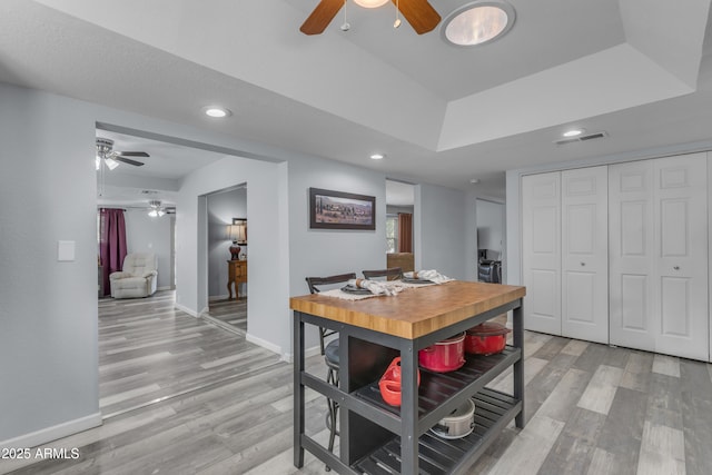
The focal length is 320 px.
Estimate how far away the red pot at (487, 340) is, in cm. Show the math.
Edges: (464, 338), (506, 338)
True size ≈ 24.8 cm
Apparent size = 506 − 464 = 42 px
Depth = focal length × true size / apparent size = 320 × 24.8 / 42 = 189.0 cm
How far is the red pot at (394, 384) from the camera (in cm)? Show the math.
Edges: (418, 368), (393, 406)
True size ≈ 19.3 cm
Apparent size = √((418 − 393)² + (406 − 368)²) = 45 px
Depth = focal length × true size / apparent size = 320 × 19.3 / 45 = 137.2 cm
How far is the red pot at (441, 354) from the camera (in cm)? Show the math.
Edges: (419, 366), (464, 348)
True size ≈ 24.8 cm
Apparent size = √((464 − 419)² + (366 − 348)²) = 48 px
Depth = focal length × true size / apparent size = 320 × 24.8 / 48 = 165.3 cm
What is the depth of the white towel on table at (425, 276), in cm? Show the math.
Edges: (402, 277), (454, 279)
True size ≈ 37.8 cm
Apparent size = √((454 − 402)² + (279 − 277)²) = 52 px
Depth = focal length × true size / apparent size = 320 × 37.8 / 52 = 232.6 cm
